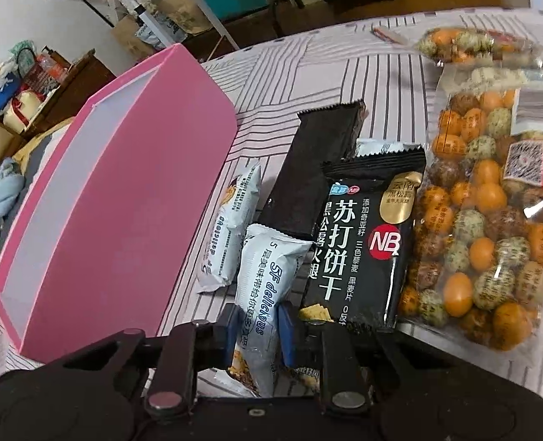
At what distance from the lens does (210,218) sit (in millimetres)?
260

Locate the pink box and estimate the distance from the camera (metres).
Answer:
(114, 202), 0.197 metres

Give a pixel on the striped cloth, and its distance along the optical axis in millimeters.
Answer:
(344, 60), 283 millimeters

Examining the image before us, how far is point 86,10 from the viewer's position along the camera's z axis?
1.279 meters

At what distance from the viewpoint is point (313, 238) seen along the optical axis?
0.607 ft

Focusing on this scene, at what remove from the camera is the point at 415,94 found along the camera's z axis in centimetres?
21.6

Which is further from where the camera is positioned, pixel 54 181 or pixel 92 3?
pixel 92 3

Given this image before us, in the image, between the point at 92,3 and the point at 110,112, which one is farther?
the point at 92,3

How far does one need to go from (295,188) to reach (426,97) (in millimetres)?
130

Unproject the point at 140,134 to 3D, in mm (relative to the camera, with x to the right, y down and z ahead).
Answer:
(-97, -66, 211)

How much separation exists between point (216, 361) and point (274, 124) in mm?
232

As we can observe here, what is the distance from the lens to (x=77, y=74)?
1.028 m

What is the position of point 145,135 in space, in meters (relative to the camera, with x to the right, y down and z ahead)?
(-0.095, -0.066, 0.215)

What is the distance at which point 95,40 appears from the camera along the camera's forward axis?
4.535ft

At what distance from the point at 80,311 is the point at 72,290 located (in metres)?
0.016

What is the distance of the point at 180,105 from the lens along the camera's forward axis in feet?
0.796

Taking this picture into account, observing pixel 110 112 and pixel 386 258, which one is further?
pixel 110 112

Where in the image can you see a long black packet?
(323, 160)

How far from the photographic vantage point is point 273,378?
137 mm

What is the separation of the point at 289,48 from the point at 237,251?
28.8 cm

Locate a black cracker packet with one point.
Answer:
[365,243]
